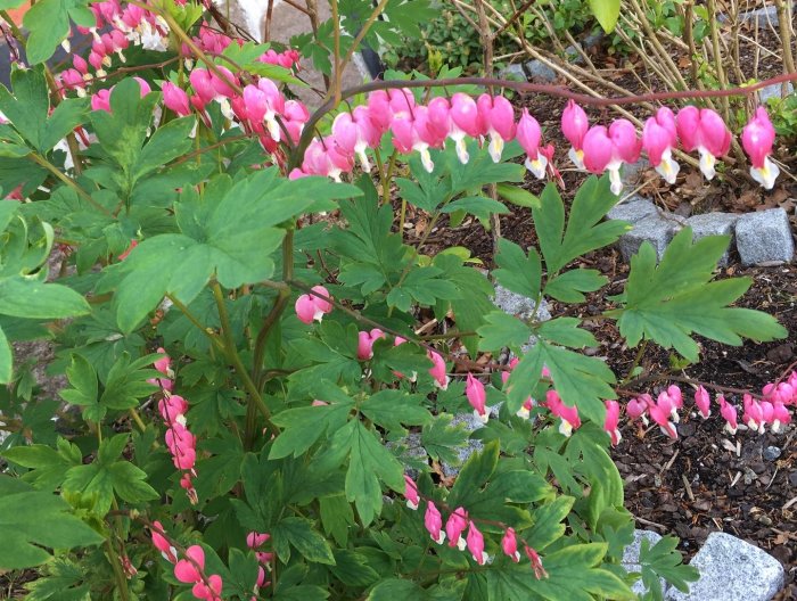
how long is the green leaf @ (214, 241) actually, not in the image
9.6 cm

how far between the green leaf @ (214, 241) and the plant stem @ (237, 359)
12.5 cm

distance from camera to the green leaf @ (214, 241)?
46.5 cm

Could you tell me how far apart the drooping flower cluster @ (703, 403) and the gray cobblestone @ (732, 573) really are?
19.7 cm

